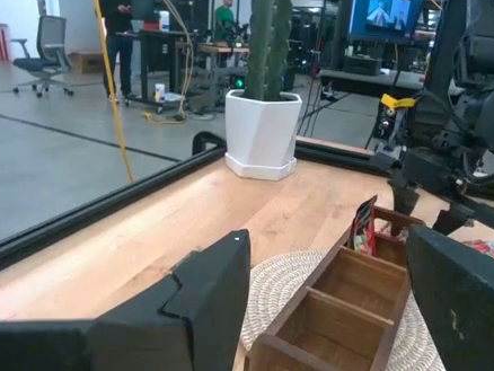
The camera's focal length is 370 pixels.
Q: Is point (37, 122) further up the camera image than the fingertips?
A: Yes
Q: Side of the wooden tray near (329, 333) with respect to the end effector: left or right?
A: Right
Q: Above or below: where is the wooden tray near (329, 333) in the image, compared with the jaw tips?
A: Below
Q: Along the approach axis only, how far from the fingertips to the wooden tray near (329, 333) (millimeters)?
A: 130 mm
